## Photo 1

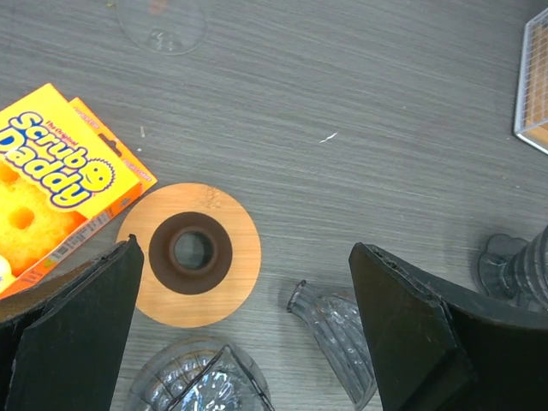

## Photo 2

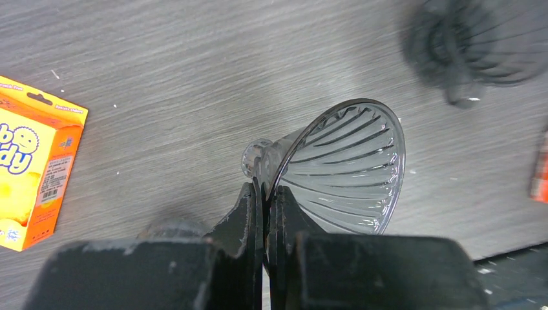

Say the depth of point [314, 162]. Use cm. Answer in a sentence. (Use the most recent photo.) I'd say 17.2 centimeters.
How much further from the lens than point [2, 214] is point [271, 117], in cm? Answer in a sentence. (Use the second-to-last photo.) It's 13.7 centimeters deeper.
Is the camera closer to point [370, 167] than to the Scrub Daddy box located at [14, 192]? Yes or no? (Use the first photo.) No.
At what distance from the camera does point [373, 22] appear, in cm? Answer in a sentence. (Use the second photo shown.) The camera is 29.1 centimeters from point [373, 22].
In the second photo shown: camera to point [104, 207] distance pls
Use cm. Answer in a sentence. The depth is 31.3 centimeters.
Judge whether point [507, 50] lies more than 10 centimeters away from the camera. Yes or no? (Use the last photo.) Yes.
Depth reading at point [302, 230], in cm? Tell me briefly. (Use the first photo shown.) Maybe 35.5 centimeters.
